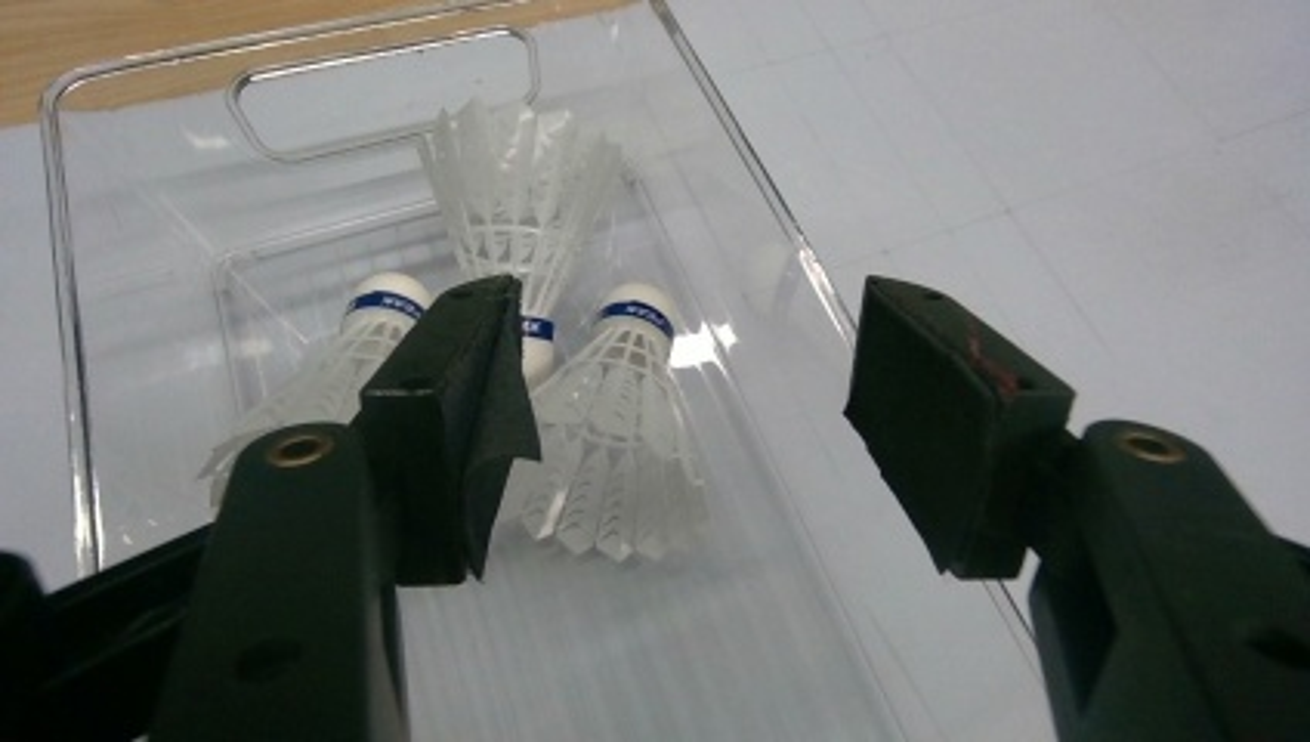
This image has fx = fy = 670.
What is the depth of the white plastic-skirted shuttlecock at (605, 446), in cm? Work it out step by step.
True size ~ 7.7 cm
Edge pixels: (605, 298), (605, 554)
Apparent size = 554 - 298 = 256 px
Distance = focal length * true size / apparent size = 670 * 7.7 / 256 = 20.2 cm
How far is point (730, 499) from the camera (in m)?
0.211
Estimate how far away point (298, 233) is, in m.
0.234
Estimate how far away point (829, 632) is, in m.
0.199
